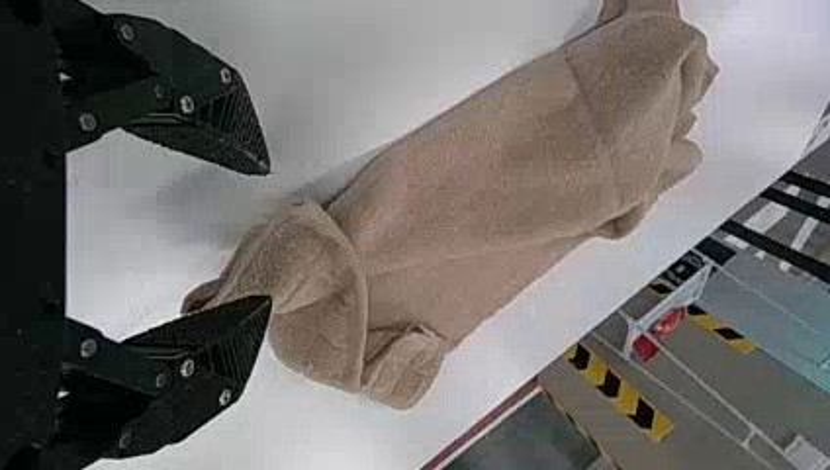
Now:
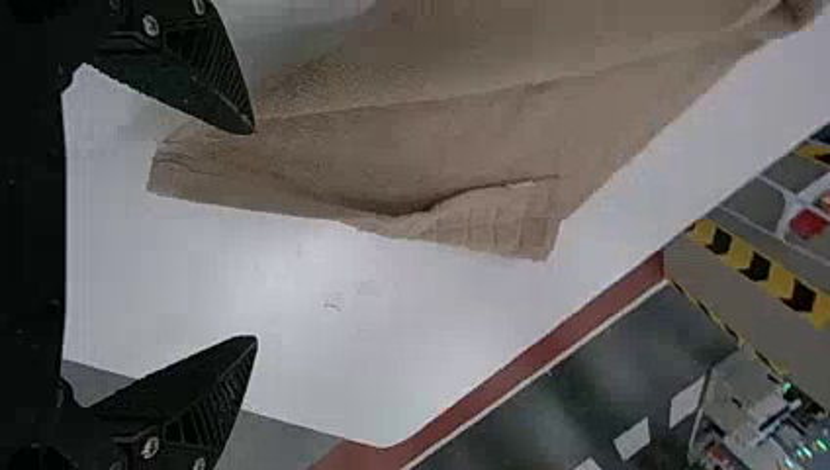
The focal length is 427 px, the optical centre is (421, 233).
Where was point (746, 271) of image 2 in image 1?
[602, 387]
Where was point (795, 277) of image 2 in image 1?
[639, 395]
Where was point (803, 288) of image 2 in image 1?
[645, 406]
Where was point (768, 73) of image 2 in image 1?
[572, 270]
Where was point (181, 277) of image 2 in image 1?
out of view
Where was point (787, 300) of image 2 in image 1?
[633, 416]
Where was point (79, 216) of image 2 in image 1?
out of view
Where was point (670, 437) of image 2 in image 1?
out of view
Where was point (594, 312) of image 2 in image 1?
hidden
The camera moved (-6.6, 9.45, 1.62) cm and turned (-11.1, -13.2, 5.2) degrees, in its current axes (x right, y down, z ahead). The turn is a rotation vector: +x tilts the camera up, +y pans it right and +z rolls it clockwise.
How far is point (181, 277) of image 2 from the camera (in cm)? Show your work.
In image 1: out of view, so can't triangulate
Depth ~ 28.6 cm
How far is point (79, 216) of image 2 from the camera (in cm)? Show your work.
In image 1: out of view, so can't triangulate
Depth ~ 23.4 cm
